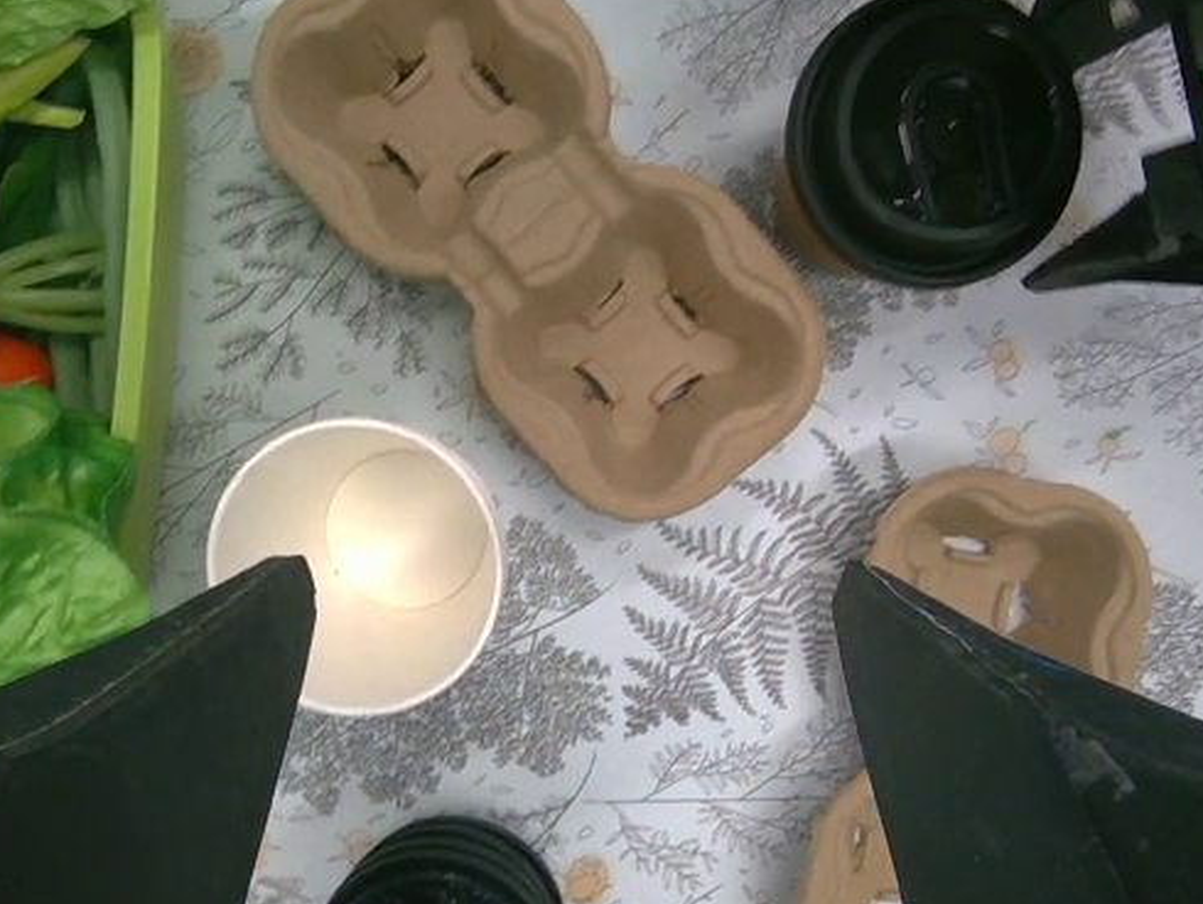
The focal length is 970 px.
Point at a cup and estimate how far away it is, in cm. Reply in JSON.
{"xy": [391, 519], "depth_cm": 37.1}
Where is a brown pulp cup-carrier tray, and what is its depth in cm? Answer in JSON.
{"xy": [430, 84], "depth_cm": 34.9}
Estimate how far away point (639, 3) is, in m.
0.373
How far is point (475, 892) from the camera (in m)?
0.338
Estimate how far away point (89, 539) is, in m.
0.250
